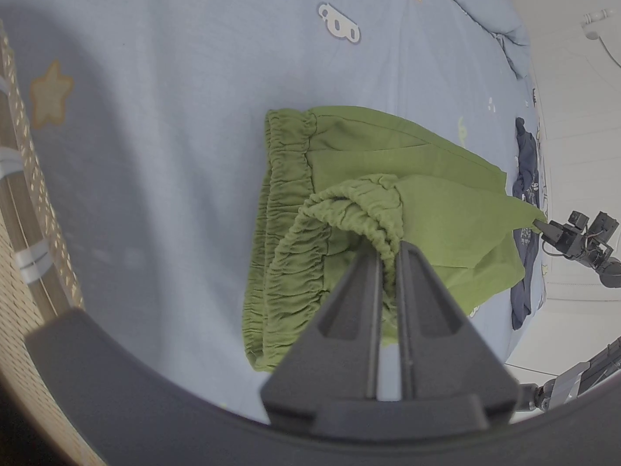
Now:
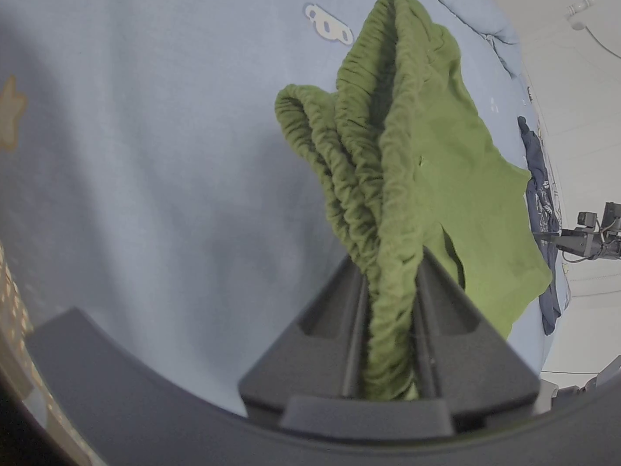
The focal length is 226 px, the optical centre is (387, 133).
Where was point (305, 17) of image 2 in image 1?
[318, 16]
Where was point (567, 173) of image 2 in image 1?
[559, 178]
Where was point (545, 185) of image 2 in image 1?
[534, 187]
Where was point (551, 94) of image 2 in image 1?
[555, 99]
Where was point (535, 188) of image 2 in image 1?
[522, 189]
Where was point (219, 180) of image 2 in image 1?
[240, 154]
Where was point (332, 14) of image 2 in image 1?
[342, 12]
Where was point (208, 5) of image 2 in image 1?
[235, 5]
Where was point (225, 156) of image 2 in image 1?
[245, 136]
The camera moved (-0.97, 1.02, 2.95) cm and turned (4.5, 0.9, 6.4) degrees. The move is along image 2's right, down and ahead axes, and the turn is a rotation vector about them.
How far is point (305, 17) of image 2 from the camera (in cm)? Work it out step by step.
In image 1: (318, 16)
Lens distortion: too large to triangulate
Estimated depth ≈ 16.4 cm
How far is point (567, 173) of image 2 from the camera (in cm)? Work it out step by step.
In image 1: (559, 178)
Lens distortion: too large to triangulate
Estimated depth ≈ 84.1 cm
